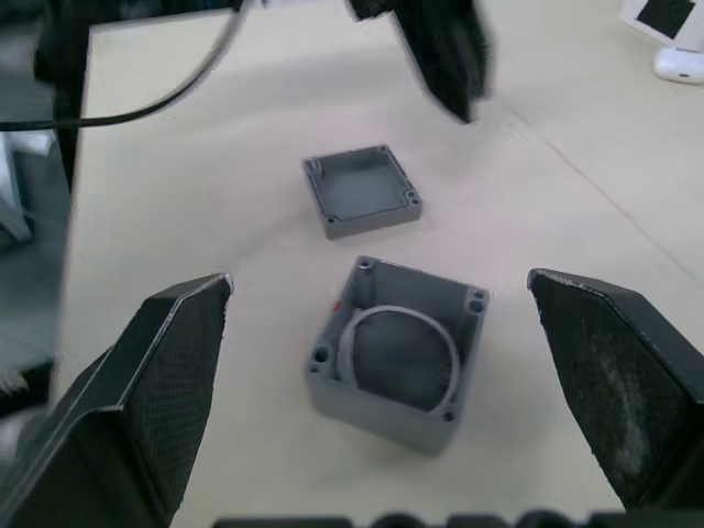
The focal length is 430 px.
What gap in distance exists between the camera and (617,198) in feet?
1.081

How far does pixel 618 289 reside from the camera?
7.7cm

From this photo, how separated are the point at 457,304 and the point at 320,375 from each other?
0.078 m

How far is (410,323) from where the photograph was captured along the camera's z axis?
0.229 metres

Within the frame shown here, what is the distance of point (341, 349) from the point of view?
0.664ft

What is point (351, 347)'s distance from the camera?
0.675 feet

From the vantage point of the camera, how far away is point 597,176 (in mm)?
347

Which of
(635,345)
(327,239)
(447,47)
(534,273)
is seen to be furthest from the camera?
(327,239)

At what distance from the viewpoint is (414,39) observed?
0.715 ft

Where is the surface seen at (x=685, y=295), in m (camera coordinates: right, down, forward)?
(0.208, 0.022, 0.267)

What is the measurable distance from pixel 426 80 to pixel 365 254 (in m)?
0.117

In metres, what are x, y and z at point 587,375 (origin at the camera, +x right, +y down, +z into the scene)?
(0.044, 0.021, 0.079)

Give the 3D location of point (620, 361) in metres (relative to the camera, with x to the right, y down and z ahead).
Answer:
(0.044, 0.017, 0.070)

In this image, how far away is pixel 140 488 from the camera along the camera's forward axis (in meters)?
0.063

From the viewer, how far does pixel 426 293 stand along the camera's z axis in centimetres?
22.6

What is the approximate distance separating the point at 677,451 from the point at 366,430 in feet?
0.548

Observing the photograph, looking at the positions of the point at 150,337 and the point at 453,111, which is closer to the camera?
the point at 150,337

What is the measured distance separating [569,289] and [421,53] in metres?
0.169

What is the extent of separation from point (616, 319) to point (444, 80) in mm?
176

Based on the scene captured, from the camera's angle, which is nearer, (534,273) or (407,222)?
(534,273)

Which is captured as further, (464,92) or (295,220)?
(295,220)

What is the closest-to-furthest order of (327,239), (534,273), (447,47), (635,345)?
(635,345)
(534,273)
(447,47)
(327,239)

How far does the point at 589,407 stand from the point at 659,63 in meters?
0.542
